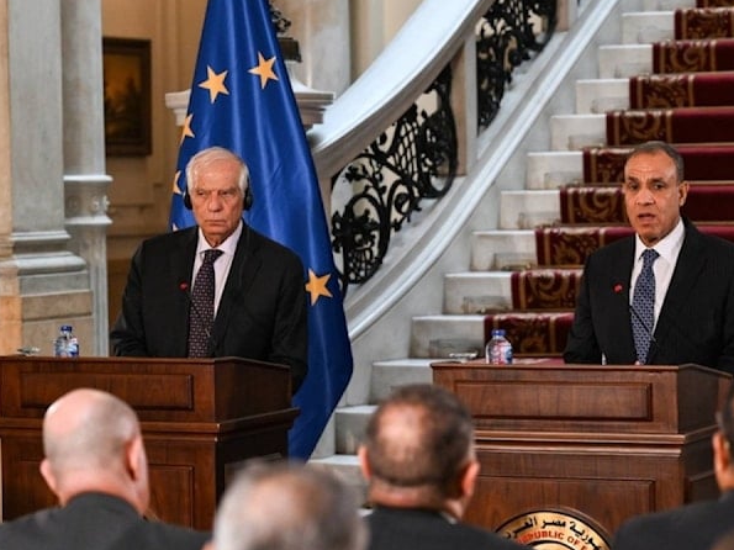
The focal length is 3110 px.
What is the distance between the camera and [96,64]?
38.9ft

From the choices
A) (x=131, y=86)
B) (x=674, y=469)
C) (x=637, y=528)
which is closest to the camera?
(x=637, y=528)

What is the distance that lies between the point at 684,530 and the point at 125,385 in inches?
116

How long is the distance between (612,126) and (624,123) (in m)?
0.06

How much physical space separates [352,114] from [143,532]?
6.90 metres

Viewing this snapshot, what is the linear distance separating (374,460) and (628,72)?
399 inches

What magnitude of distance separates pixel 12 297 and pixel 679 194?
2.97 meters

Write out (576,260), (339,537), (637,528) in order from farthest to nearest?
(576,260) > (637,528) > (339,537)

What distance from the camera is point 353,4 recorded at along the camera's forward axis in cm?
1991

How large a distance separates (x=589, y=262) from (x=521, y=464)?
49.8 inches

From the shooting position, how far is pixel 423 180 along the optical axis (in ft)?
44.3

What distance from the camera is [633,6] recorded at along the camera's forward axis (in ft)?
52.2

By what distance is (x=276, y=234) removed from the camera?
35.6 feet

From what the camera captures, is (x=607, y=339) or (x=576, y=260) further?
(x=576, y=260)

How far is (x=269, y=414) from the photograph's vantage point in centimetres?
840

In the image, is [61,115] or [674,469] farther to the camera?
[61,115]

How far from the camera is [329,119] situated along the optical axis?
12.4 m

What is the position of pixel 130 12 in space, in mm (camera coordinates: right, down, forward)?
(-1582, -1751, 20839)

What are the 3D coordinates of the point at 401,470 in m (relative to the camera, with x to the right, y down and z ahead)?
(0.06, 0.33, 5.25)

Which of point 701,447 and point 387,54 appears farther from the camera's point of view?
point 387,54

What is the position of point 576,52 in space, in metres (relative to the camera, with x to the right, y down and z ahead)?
(1.01, -1.07, 14.91)

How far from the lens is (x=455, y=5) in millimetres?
13721

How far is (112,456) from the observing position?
5589mm
